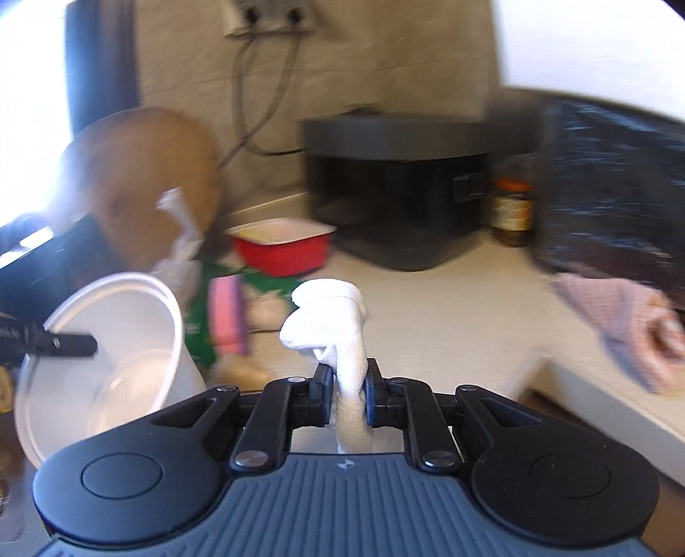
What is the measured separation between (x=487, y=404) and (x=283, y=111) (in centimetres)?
68.4

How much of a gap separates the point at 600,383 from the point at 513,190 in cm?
34.8

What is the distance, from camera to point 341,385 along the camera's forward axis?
119 mm

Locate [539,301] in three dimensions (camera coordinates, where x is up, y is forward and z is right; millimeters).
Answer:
(-18, 374, 257)

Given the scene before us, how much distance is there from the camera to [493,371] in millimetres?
286

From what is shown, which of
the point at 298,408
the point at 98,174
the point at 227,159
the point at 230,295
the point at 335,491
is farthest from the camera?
the point at 227,159

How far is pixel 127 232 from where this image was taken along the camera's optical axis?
16.57 inches

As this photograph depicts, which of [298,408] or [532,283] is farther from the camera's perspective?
[532,283]

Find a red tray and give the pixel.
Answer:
[283, 253]

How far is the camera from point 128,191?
41.3cm

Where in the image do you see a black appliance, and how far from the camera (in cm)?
(398,193), 40.5 cm

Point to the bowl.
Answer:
[111,343]

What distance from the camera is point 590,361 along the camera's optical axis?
0.270 meters

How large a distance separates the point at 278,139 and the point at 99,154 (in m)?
0.370

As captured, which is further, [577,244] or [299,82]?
[299,82]

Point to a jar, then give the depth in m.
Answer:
[512, 214], 0.483 m

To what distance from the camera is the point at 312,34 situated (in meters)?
0.547

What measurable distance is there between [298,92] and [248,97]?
0.379ft

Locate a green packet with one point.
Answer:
(201, 343)

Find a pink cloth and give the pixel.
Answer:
(621,330)

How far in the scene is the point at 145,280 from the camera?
0.172 m

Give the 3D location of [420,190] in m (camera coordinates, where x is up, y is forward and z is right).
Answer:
(0.127, 0.396, 0.095)

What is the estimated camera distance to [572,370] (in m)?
0.264
